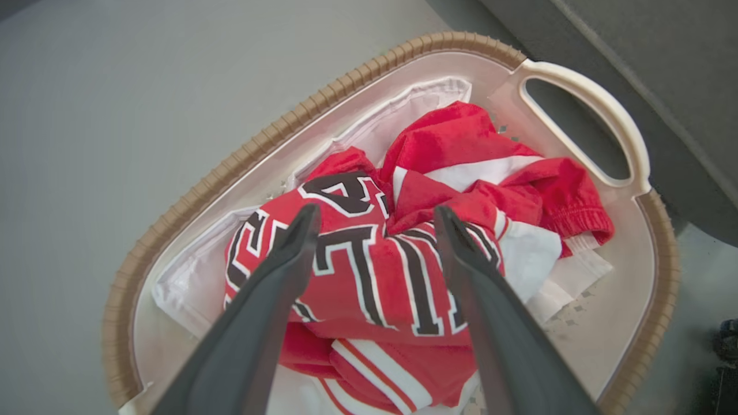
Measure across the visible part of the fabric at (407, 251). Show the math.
True size ~ 19.7 cm
Endpoints: (300, 372), (507, 139)
Apparent size = sqrt((507 - 300)**2 + (372 - 139)**2) = 312 px
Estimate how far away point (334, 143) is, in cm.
19.1
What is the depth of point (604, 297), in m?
0.190
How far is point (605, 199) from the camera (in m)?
0.190
